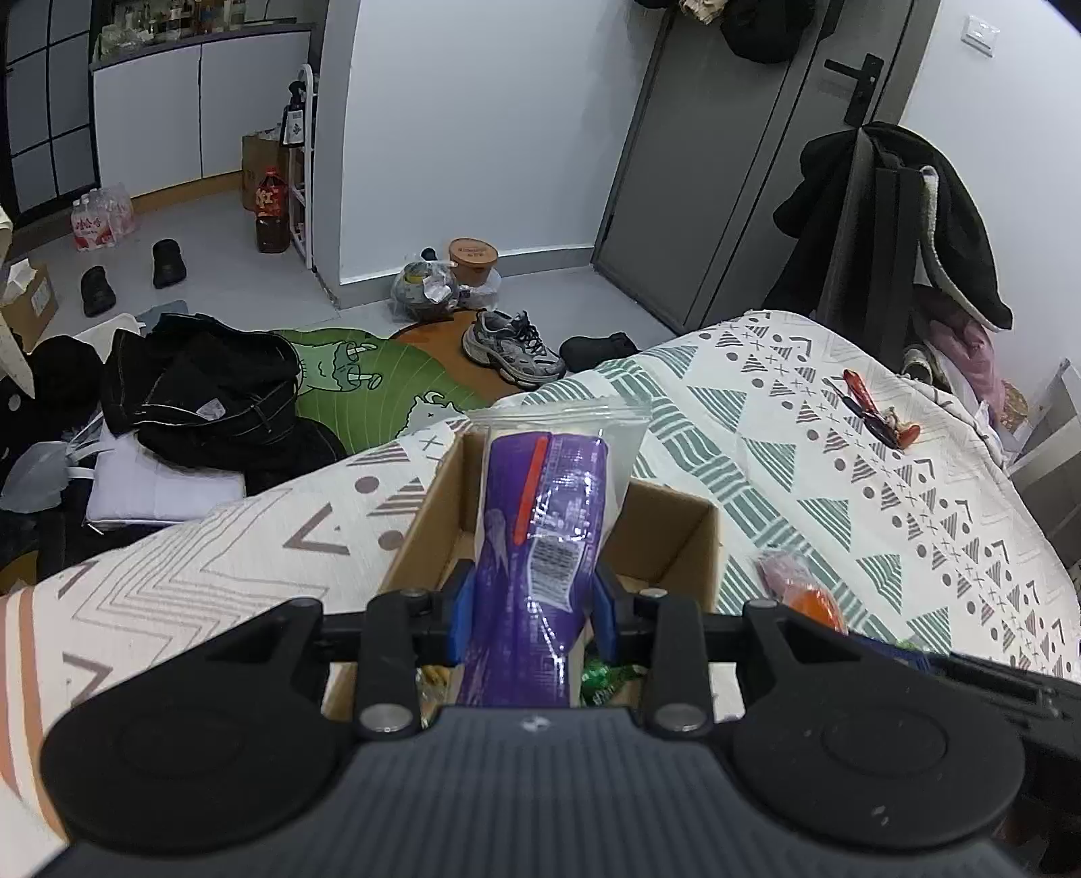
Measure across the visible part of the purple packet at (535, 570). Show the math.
True size ≈ 3.1 cm
Edge pixels: (477, 564), (591, 577)
Size in pixels = sqrt((591 - 477)^2 + (577 - 564)^2) = 115 px
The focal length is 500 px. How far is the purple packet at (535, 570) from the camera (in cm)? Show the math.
Distance = focal length * true size / size in pixels = 500 * 3.1 / 115 = 13.5 cm
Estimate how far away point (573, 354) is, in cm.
126.2
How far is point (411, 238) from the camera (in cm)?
128.3
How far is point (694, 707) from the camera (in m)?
0.06
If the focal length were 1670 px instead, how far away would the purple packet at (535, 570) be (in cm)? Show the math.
Distance = focal length * true size / size in pixels = 1670 * 3.1 / 115 = 45.0 cm
